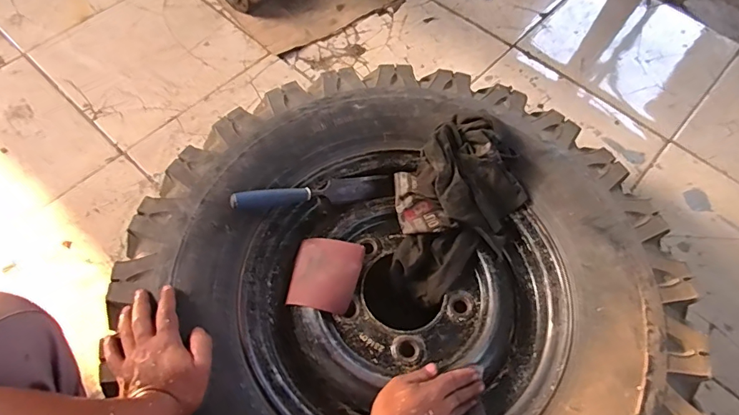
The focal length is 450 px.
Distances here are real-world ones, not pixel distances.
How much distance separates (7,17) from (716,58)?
172.2 centimetres

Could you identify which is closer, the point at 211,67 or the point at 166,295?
the point at 166,295

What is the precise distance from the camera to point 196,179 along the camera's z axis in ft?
2.163

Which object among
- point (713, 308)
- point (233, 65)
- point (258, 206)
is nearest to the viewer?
point (258, 206)

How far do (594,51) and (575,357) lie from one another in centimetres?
81.1

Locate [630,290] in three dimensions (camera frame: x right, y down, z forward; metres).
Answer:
(0.338, 0.107, 0.585)

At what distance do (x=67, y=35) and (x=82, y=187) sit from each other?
0.448 metres

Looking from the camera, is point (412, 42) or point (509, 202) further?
point (412, 42)

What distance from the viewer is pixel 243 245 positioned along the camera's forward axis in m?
0.631

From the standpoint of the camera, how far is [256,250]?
0.640 metres

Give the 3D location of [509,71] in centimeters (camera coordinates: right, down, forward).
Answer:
(32.5, -31.5, 104.9)

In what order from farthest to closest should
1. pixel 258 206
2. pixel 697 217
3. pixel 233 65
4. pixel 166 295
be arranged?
pixel 233 65, pixel 697 217, pixel 258 206, pixel 166 295

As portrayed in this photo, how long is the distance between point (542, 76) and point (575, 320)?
0.654 meters

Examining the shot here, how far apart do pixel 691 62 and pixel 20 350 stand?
52.59 inches

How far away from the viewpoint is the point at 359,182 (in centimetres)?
71.3

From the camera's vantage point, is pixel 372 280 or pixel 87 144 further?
pixel 87 144

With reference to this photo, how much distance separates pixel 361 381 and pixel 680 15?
1.212 metres

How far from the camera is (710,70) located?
1.061 m

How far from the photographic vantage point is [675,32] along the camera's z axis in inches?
43.84

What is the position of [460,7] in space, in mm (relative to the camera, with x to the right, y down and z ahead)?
(232, -509, 1147)

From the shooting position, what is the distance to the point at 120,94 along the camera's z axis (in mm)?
988

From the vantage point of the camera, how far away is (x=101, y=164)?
0.909m

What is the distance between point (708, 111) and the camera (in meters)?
0.998
